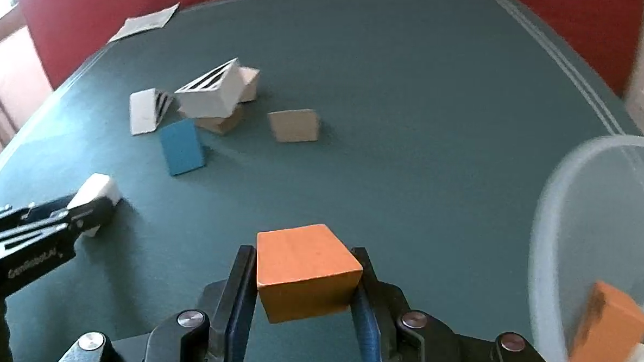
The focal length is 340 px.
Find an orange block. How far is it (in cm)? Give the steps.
Location: (306, 271)
Opposite edges: (256, 279), (361, 264)
Size in the image = √((361 - 256)² + (279 - 264)²) = 106 px
Actual size ≈ 3.3 cm
Depth = focal length × actual size / size in the image = 340 × 3.3 / 106 = 10.6 cm
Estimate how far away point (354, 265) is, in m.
0.102
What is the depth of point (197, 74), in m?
0.377
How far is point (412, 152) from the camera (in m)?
0.228
